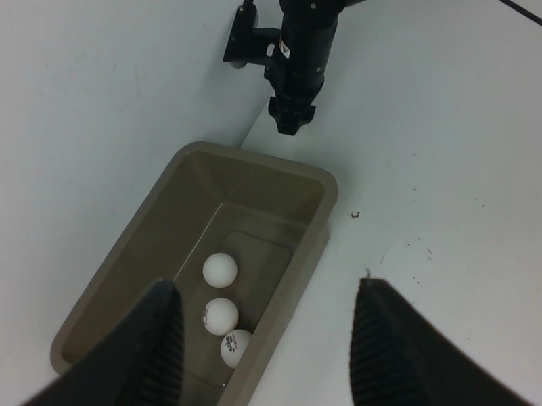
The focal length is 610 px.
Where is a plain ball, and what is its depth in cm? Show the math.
Pixel: (230, 349)
Edges: (224, 361), (242, 329)
Size in the image = sqrt((242 - 224)^2 + (361 - 329)^2) = 37 px
Actual size ≈ 3.8 cm
Depth = focal length * actual size / size in the image = 610 * 3.8 / 37 = 62.6 cm
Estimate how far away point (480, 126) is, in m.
0.715
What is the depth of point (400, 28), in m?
0.857
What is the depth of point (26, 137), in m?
0.570
